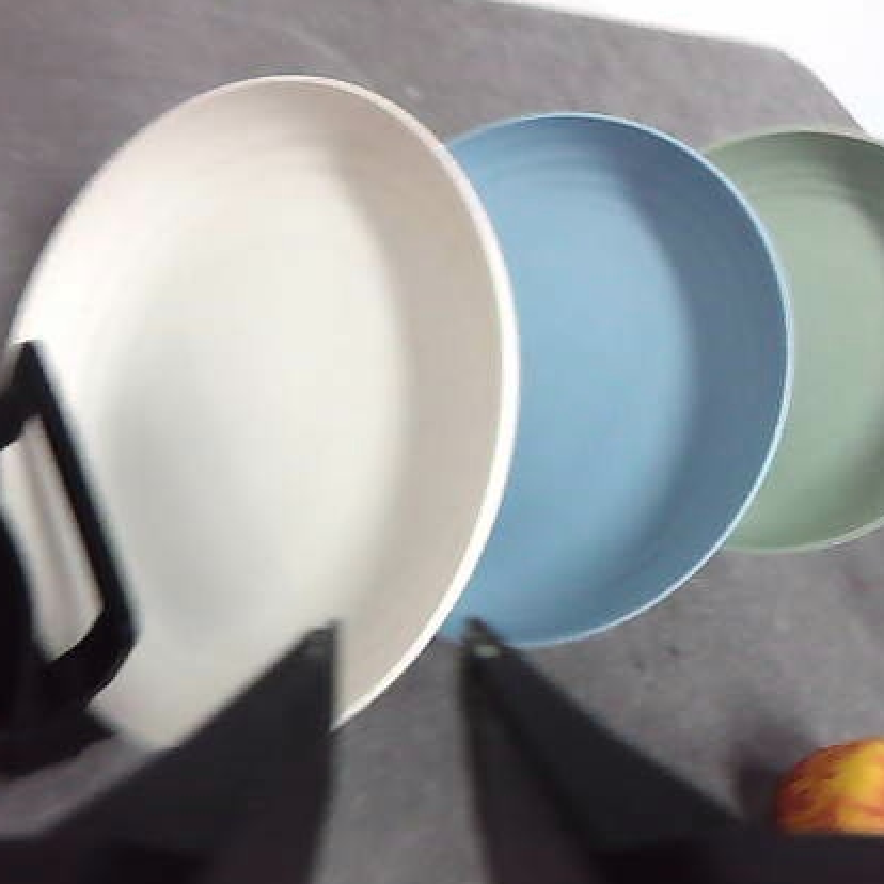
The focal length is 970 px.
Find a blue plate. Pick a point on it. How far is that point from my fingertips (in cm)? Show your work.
Where the fingertips would meet: pixel (400, 652), depth: about 13.3 cm
Blue plate: pixel (648, 282), depth: about 36.6 cm
Ahead = object depth - fingertip depth = 36.6 - 13.3 = 23.3 cm
Right of the fingertips: about 9.3 cm
Down from the fingertips: about -9.3 cm
Straight-line distance = sqrt(ahead^2 + right^2 + down^2) = sqrt(23.3^2 + 9.3^2 + (-9.3)^2) = 26.8 cm
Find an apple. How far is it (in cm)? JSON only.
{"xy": [870, 786], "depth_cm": 38.3}
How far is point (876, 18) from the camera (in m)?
1.044
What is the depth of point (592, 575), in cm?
34.6
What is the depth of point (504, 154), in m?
0.386
